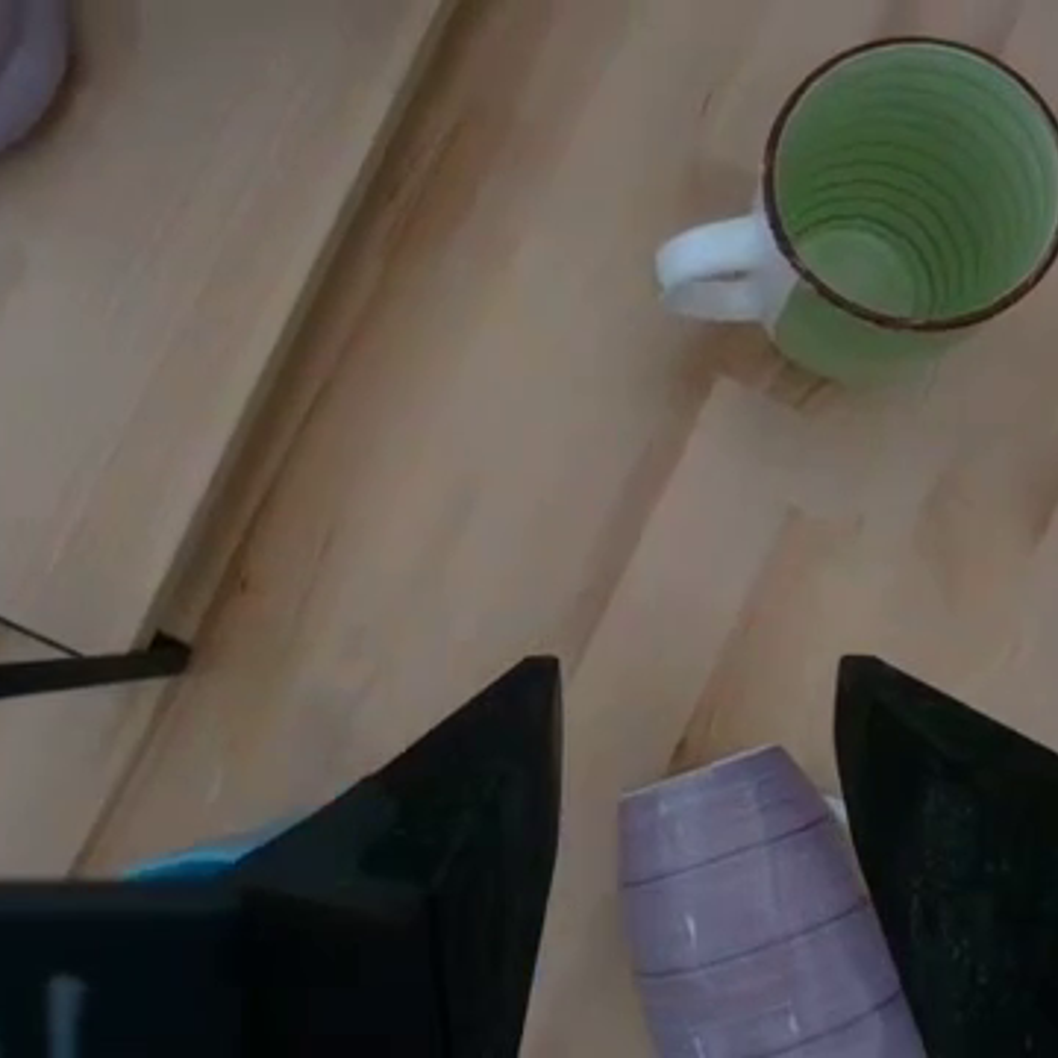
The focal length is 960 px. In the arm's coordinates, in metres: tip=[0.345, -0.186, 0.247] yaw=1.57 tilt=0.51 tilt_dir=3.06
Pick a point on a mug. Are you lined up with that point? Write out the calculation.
Mug: pixel (900, 233)
Where the gripper would land: (625, 695)
Gap right in the picture ≈ 0.101 m
Gap up in the picture ≈ 0.168 m
Picture right, in the arm's axes = (cos(yaw), sin(yaw)) = (cos(1.57), sin(1.57)) = (0.001, 1.000)
Picture up, in the arm's axes = (-sin(yaw), cos(yaw)) = (-1.000, 0.001)
Move = gap right * picture right + gap up * picture up = 0.101 * (0.001, 1.000) + 0.168 * (-1.000, 0.001) = (-0.168, 0.101) m
New position = tip + move = (0.345, -0.186) + (-0.168, 0.101) = (0.177, -0.085) m
Distance to move = sqrt((-0.168)^2 + 0.101^2) = 0.196 m
Lined up (within 0.02 m)? 0.196 >= 0.02, so no
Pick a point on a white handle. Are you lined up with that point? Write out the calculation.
White handle: pixel (712, 260)
Where the gripper would land: (625, 695)
Gap right in the picture ≈ 0.023 m
Gap up in the picture ≈ 0.130 m
Picture right, in the arm's axes = (cos(yaw), sin(yaw)) = (cos(1.57), sin(1.57)) = (0.001, 1.000)
Picture up, in the arm's axes = (-sin(yaw), cos(yaw)) = (-1.000, 0.001)
Move = gap right * picture right + gap up * picture up = 0.023 * (0.001, 1.000) + 0.130 * (-1.000, 0.001) = (-0.130, 0.023) m
New position = tip + move = (0.345, -0.186) + (-0.130, 0.023) = (0.215, -0.163) m
Distance to move = sqrt((-0.130)^2 + 0.023^2) = 0.132 m
Lined up (within 0.02 m)? 0.132 >= 0.02, so no
